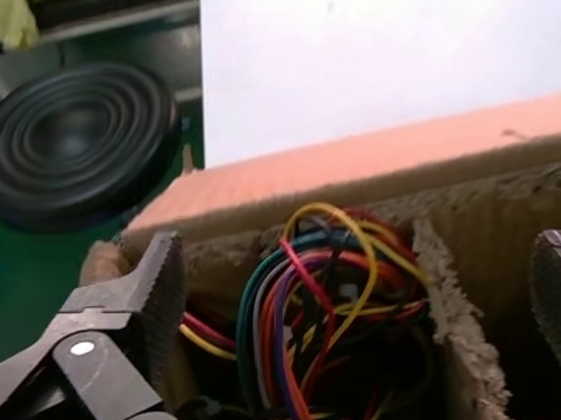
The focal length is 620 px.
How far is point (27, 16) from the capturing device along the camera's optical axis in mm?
1345

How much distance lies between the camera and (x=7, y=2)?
1343 mm

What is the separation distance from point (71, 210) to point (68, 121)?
18.8cm

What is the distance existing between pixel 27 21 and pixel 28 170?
0.57 m

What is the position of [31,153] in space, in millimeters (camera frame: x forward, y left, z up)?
(947, 373, 84)

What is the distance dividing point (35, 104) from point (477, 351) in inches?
38.38

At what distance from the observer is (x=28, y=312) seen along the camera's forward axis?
1528mm

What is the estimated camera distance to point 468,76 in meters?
0.63

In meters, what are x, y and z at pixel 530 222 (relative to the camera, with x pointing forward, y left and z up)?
(0.226, -0.095, -0.005)

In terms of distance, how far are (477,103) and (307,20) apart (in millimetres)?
235

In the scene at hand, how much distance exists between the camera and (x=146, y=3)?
140.0 cm

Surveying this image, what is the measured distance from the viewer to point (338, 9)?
2.393 ft

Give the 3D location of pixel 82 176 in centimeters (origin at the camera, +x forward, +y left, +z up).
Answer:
(90.1, 28.4, 4.8)

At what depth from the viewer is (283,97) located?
0.66 metres

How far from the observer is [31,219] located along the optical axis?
2.901ft

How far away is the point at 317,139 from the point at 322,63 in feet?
0.37

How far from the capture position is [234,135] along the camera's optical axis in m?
0.64
